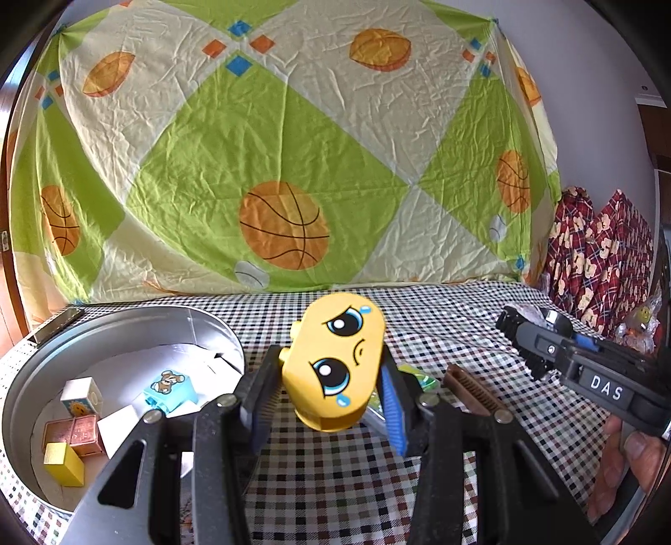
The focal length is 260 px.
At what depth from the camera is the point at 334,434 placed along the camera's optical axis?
19.0 cm

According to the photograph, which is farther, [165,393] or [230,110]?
[230,110]

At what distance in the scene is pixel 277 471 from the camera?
0.497 feet

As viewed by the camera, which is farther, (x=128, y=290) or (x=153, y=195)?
(x=128, y=290)

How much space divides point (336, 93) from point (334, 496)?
0.53 meters

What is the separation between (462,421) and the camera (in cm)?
6.8

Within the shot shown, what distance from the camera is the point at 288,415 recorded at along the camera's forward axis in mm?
209

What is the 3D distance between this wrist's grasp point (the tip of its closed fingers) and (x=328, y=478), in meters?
0.10

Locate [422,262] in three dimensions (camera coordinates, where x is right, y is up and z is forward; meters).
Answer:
(0.194, 0.051, 0.502)

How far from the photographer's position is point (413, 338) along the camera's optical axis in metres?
0.33

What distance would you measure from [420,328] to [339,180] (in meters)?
0.28

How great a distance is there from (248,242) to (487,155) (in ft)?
1.78

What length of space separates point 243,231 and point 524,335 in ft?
1.36

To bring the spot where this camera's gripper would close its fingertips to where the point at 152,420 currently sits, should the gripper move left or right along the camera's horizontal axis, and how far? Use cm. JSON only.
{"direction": "left", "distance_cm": 5.7}

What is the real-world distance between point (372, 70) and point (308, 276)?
1.387ft

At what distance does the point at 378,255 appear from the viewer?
0.48 meters

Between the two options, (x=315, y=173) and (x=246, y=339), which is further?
(x=315, y=173)

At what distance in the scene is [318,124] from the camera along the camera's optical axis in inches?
14.61

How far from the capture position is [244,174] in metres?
0.38

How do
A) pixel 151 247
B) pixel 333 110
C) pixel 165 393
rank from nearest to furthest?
pixel 165 393, pixel 333 110, pixel 151 247

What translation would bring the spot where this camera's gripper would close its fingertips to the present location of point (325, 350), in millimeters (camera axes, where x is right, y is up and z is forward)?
(-1, 8, -25)

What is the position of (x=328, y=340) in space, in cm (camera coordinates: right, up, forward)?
(0.0, -2.3, 10.8)

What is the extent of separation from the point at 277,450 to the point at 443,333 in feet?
0.92

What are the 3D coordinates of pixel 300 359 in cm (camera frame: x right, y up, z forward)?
(-1.1, -3.0, 10.2)

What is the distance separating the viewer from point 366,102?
370 mm

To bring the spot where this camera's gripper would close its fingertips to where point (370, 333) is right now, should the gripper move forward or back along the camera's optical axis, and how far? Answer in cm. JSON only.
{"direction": "back", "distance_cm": 2.0}

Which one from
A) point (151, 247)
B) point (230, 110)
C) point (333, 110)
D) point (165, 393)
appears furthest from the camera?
point (151, 247)
